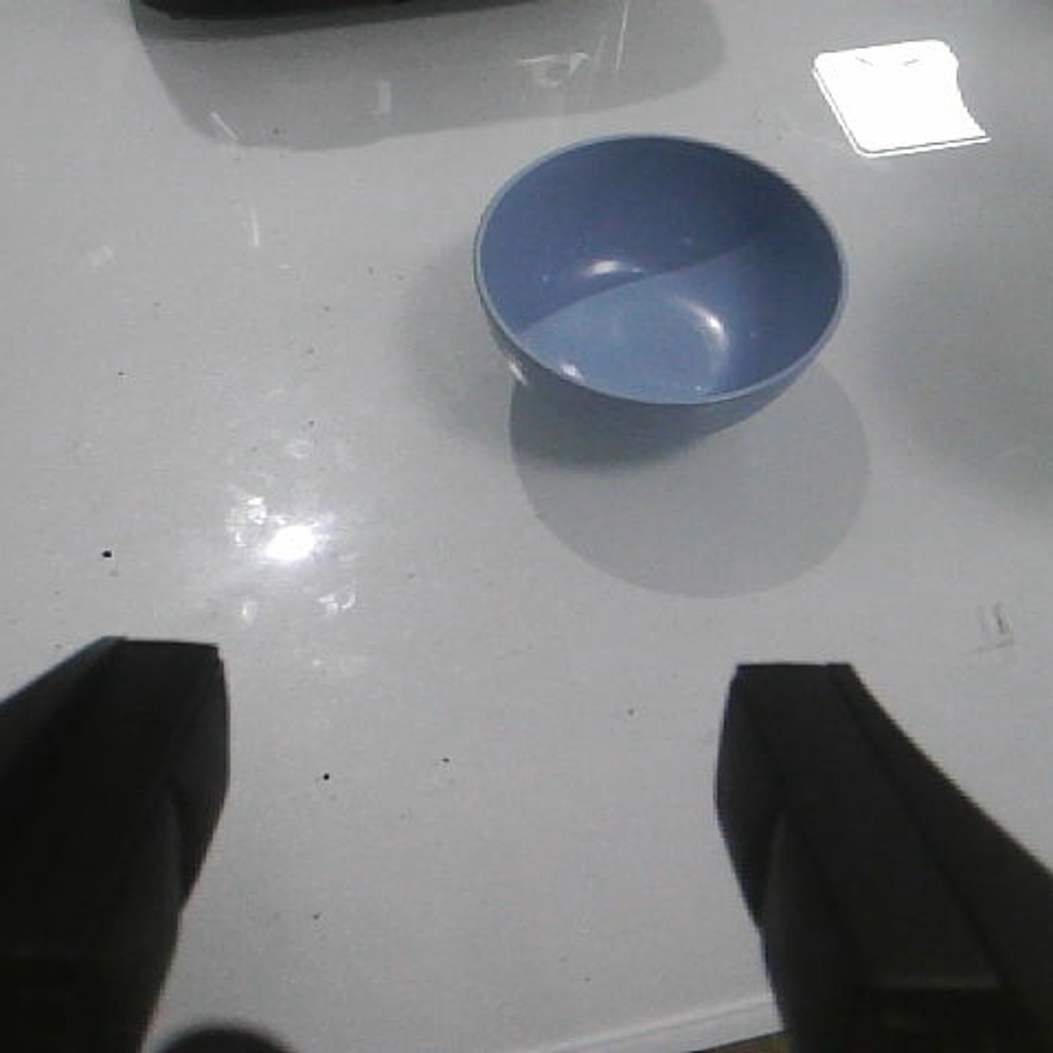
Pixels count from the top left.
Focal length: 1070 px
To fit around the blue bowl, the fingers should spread 0.133 meters.
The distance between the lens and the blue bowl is 0.454 meters.
